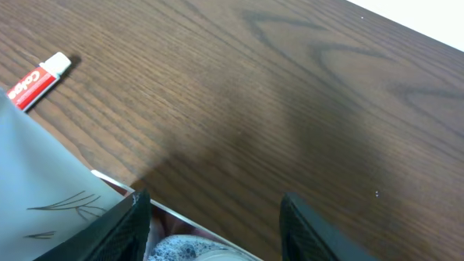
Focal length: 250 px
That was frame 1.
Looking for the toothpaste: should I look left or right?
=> Left.
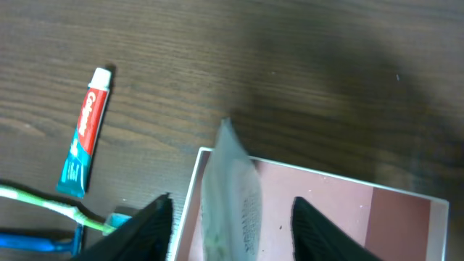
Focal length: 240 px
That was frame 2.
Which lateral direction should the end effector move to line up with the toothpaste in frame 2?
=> Left.
